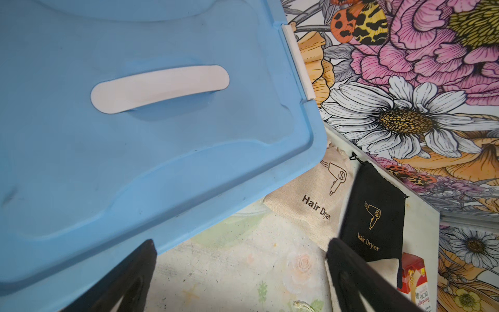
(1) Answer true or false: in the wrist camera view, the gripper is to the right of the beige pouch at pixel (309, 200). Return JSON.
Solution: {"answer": "false"}
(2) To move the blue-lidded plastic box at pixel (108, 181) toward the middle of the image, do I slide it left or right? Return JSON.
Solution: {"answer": "right"}
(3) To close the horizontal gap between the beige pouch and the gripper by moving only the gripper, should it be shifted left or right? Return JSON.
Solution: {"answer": "right"}
